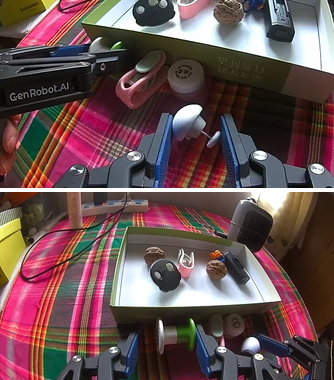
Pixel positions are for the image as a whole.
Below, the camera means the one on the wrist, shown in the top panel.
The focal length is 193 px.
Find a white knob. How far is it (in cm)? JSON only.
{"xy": [188, 122], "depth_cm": 10.9}
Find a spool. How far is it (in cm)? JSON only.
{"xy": [105, 45], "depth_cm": 17.1}
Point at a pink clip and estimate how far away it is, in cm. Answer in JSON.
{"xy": [141, 80], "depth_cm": 13.7}
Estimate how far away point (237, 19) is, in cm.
18.1
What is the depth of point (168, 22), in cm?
21.1
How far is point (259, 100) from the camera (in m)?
0.136
